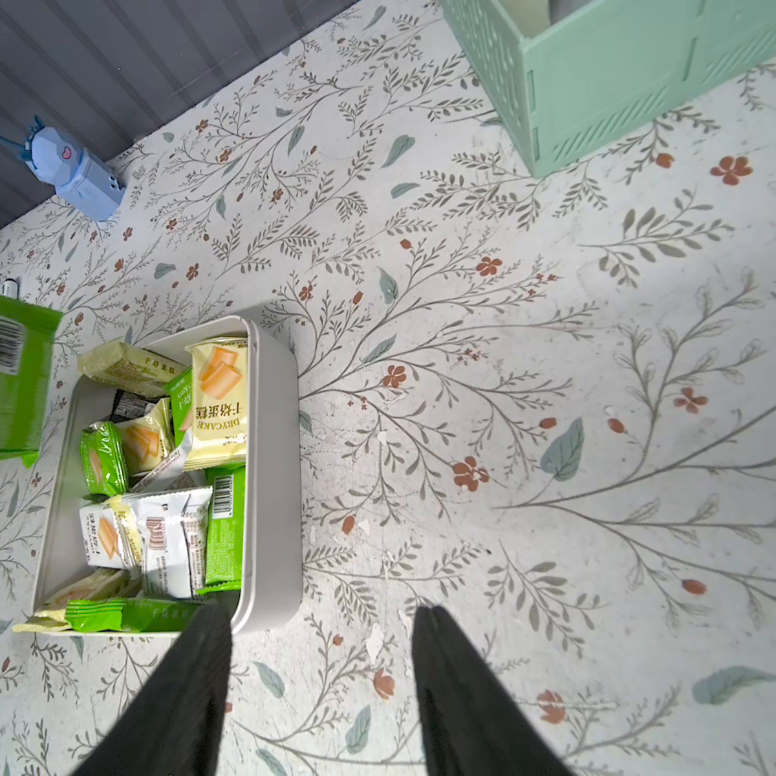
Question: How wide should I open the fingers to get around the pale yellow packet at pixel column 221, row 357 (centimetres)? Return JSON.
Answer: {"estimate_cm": 3.7}

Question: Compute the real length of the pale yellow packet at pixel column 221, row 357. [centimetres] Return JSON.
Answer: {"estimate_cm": 7.9}

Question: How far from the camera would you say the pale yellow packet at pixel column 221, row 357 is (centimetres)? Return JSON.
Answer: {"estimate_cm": 29.2}

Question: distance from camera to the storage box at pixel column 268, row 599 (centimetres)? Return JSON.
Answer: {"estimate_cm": 24.4}

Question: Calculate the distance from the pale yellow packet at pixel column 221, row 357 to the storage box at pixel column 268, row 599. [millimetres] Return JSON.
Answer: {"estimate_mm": 143}

